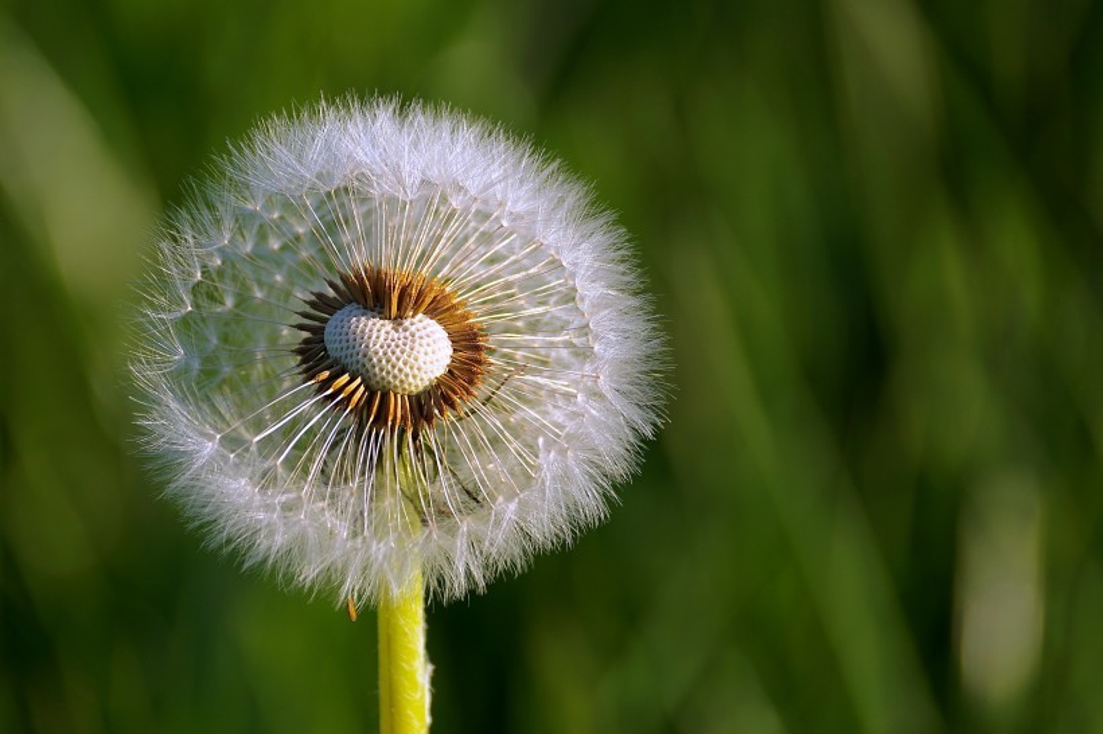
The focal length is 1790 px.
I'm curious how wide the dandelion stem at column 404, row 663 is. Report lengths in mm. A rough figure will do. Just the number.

4

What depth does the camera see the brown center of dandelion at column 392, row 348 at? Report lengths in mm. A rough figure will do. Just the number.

145

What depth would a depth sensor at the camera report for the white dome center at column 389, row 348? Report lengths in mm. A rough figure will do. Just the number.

145

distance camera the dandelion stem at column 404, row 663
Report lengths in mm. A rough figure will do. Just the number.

135

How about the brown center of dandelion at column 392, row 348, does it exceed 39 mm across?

No

